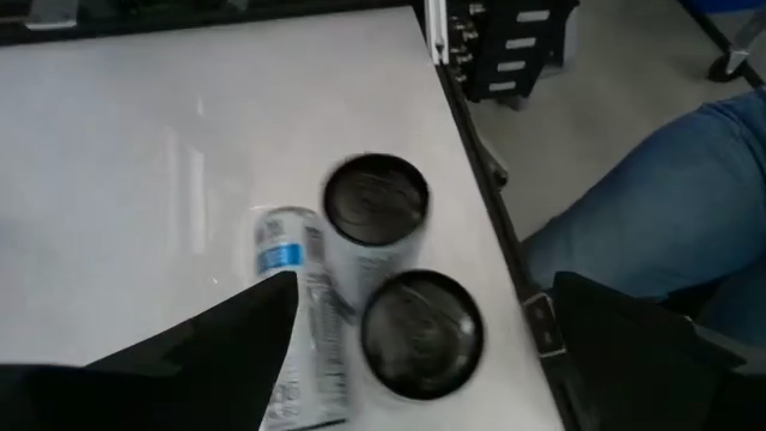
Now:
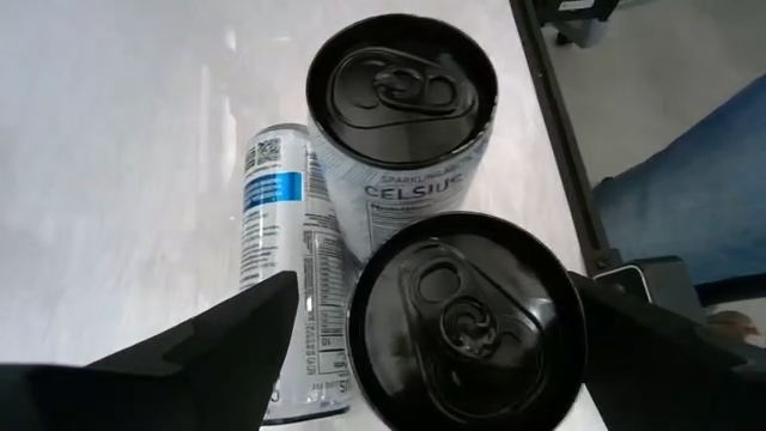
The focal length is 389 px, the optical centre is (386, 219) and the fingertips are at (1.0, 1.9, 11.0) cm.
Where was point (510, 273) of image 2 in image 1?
[444, 303]
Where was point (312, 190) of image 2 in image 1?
[310, 256]
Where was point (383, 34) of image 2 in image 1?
[363, 165]
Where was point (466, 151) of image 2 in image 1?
[412, 232]
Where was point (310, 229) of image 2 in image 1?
[311, 285]
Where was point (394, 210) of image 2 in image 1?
[375, 270]
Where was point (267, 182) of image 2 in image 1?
[275, 252]
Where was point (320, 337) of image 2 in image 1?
[324, 364]
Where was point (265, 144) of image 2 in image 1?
[272, 223]
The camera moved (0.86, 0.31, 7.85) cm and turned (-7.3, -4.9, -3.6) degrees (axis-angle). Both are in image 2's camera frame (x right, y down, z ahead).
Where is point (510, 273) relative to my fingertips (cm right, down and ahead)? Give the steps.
In image 1: (444, 303)
Lens distortion: small
Without the rotation = (444, 303) rotated by (7.3, 4.9, 3.6) degrees = (473, 258)
Parallax in x = 473 - 510 = -37 px
Pixels from centre = 473 - 386 = 87 px
Depth = (focal length * move right - pixels from centre * move ahead) / parallax = (389 * 0.86 - 87 * 7.85) / (-37) = (334.54 - 682.95) / (-37) = -348.41 / (-37) = 9.4 cm
Right of the camera = (x - centre x) * depth / focal length = (510 - 386) * 9.4 / 389 = 3.0 cm
Down from the camera = (y - centre y) * depth / focal length = (273 - 219) * 9.4 / 389 = 1.3 cm
Offset = (right, down, depth) - fingertips = (3.0, 1.3, 9.4) - (1.0, 1.9, 11.0) = (2.0, -0.6, -1.6) cm
Between the fingers? maybe
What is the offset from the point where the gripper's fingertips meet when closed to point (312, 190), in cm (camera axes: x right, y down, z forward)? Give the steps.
In image 1: (310, 256)
Lens distortion: small
Without the rotation = (310, 256) rotated by (7.3, 4.9, 3.6) degrees = (344, 202)
Parallax in x = 344 - 312 = 32 px
Pixels from centre = 344 - 386 = -42 px
Depth = (focal length * move right - pixels from centre * move ahead) / parallax = (389 * 0.86 - (-42) * 7.85) / 32 = (334.54 - (-329.7)) / 32 = 664.24 / 32 = 20.8 cm
Right of the camera = (x - centre x) * depth / focal length = (312 - 386) * 20.8 / 389 = -4.0 cm
Down from the camera = (y - centre y) * depth / focal length = (190 - 219) * 20.8 / 389 = -1.6 cm
Offset = (right, down, depth) - fingertips = (-4.0, -1.6, 20.8) - (1.0, 1.9, 11.0) = (-5.0, -3.5, 9.8) cm
Between the fingers? no
